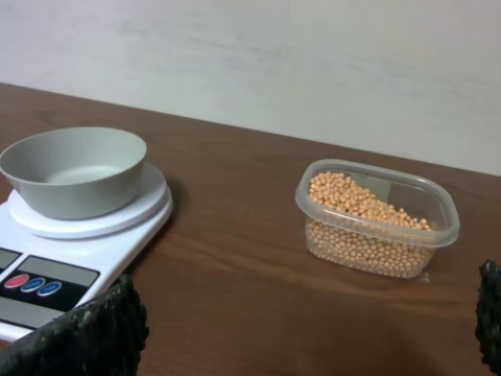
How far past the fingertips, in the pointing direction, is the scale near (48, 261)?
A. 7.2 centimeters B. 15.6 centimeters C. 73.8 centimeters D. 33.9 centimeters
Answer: B
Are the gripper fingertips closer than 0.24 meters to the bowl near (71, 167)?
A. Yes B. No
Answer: B
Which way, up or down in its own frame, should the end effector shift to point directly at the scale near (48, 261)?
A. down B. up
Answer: A
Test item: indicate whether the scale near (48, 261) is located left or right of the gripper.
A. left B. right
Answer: A
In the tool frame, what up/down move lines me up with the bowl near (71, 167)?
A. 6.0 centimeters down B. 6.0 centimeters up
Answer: A
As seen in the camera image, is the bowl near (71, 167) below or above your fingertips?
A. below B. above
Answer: B
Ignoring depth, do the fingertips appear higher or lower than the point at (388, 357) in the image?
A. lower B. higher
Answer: B
